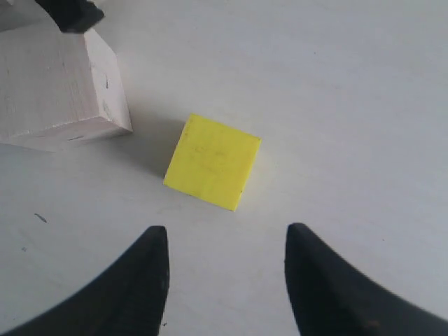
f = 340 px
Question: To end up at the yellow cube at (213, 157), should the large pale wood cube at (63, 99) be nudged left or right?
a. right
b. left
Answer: a

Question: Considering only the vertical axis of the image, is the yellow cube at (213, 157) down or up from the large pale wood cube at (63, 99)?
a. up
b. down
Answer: b

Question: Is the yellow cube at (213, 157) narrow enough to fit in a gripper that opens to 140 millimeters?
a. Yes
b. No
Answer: a

